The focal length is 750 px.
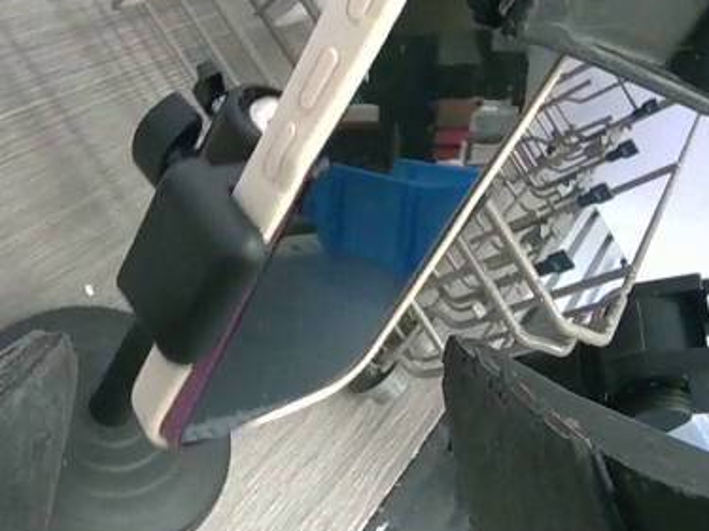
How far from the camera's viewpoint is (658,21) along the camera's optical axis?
0.537ft

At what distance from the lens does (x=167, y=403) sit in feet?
0.513

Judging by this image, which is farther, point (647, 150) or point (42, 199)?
point (647, 150)

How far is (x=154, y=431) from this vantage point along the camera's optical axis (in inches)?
6.35

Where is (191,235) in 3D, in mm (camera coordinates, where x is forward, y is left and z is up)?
(134, 30, 6)

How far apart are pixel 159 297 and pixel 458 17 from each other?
0.249 ft

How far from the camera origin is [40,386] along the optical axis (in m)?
0.121

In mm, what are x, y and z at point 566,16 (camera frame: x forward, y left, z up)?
(136, -37, 44)

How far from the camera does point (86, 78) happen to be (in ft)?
1.229

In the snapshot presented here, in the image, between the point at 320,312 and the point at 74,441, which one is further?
the point at 74,441

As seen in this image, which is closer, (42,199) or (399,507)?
(42,199)

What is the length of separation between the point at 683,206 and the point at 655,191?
0.099 ft

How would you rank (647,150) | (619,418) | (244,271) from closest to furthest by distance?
(619,418) → (244,271) → (647,150)

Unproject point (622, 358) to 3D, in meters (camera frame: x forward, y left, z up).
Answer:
(0.469, -0.161, -0.056)

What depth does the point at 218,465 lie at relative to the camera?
0.307 m

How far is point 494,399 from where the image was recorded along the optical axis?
4.78 inches

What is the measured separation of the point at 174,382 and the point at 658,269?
29.56 inches

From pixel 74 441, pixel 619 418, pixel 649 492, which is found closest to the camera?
pixel 649 492

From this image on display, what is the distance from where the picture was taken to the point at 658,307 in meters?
0.473

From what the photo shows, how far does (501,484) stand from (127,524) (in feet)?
0.629

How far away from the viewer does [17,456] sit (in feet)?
0.358

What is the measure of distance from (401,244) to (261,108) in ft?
0.160

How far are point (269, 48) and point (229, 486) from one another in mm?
290
